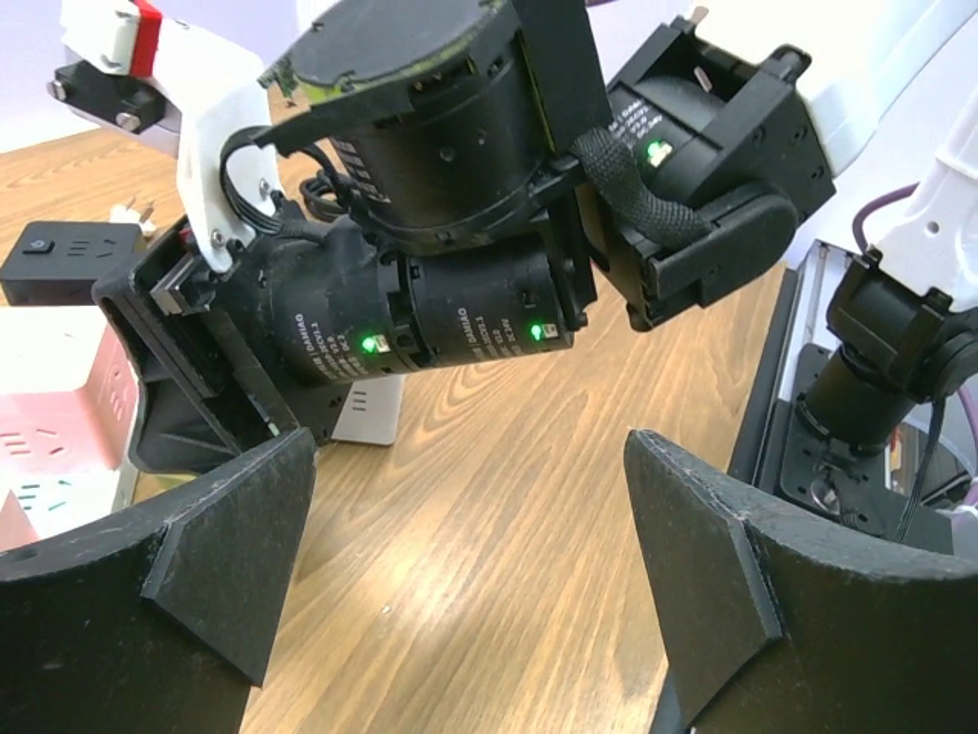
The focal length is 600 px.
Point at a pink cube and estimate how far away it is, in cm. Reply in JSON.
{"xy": [66, 373], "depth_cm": 26.4}
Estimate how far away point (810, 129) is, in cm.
18.9
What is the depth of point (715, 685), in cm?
9.3
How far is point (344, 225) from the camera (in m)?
0.215
